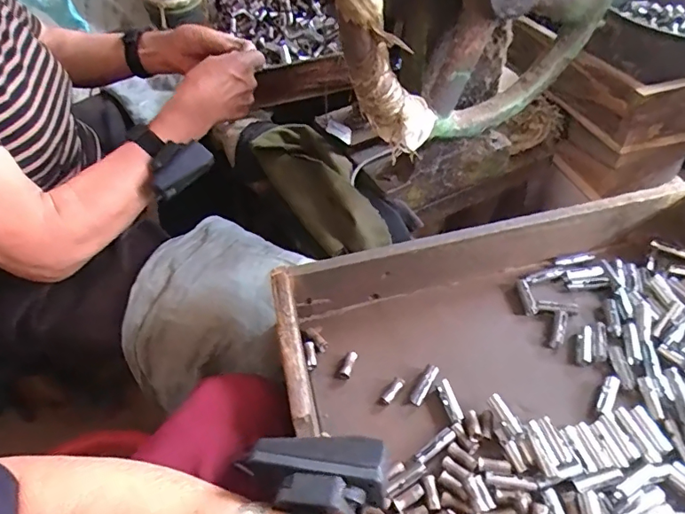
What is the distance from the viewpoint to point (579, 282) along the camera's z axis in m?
0.504

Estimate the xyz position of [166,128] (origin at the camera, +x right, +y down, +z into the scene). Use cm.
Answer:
(-21.7, -15.9, 60.7)

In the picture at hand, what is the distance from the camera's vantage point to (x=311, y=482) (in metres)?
0.242

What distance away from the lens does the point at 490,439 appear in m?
0.403

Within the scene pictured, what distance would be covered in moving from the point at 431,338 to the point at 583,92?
55.2 cm

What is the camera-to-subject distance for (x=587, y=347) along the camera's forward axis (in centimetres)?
45.1

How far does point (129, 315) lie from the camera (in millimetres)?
548

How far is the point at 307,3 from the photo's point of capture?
1.025 meters

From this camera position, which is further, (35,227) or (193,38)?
(193,38)

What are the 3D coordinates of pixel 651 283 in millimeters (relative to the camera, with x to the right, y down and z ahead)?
(301, 25, 479)

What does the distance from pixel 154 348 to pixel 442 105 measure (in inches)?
16.81

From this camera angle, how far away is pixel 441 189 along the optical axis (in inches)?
27.96

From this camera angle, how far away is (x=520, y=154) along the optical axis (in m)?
0.771

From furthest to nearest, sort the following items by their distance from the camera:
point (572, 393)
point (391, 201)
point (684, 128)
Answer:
point (684, 128) → point (391, 201) → point (572, 393)

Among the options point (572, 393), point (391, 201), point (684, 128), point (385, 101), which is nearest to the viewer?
point (572, 393)

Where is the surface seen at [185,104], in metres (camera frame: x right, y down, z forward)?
(-0.195, -0.191, 0.614)

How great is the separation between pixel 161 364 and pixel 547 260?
460 mm

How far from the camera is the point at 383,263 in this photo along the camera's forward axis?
0.472 metres

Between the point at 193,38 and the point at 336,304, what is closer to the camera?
the point at 336,304

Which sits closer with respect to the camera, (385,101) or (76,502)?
(76,502)

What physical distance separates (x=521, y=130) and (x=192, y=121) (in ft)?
1.646

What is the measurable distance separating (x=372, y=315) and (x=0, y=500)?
33.4cm

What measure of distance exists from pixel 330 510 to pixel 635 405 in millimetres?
307
